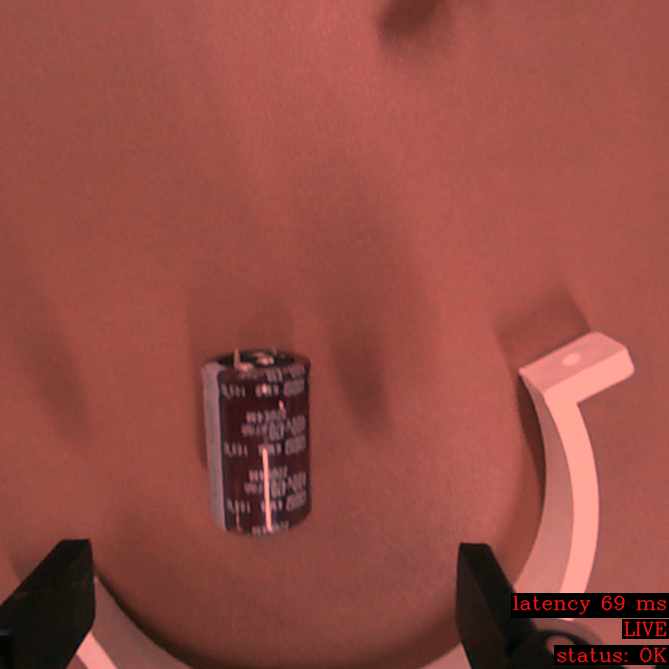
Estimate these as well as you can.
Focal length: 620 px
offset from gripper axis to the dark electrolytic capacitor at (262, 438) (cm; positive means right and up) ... (-0.4, +3.7)
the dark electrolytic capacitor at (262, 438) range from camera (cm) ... 16.4
